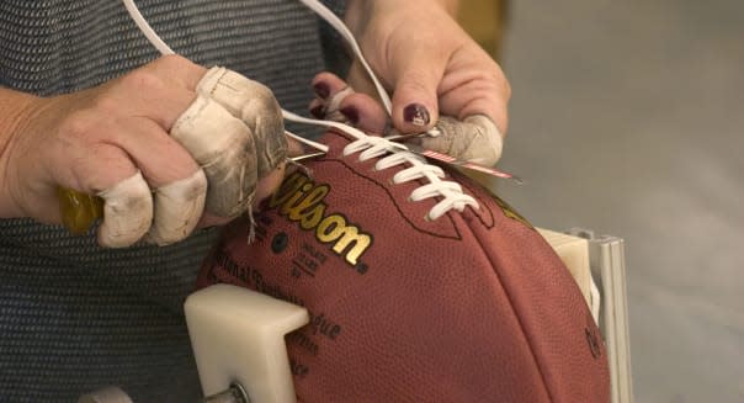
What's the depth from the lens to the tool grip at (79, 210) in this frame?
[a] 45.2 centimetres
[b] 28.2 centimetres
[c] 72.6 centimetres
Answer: c
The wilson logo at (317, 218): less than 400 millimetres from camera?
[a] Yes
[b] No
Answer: b
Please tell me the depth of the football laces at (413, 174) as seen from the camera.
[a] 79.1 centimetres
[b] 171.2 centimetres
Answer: a
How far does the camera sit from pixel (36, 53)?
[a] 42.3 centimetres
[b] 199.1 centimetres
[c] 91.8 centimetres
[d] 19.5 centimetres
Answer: c
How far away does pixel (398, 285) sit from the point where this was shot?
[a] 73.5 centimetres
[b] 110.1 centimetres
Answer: a
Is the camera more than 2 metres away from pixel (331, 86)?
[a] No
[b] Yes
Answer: a
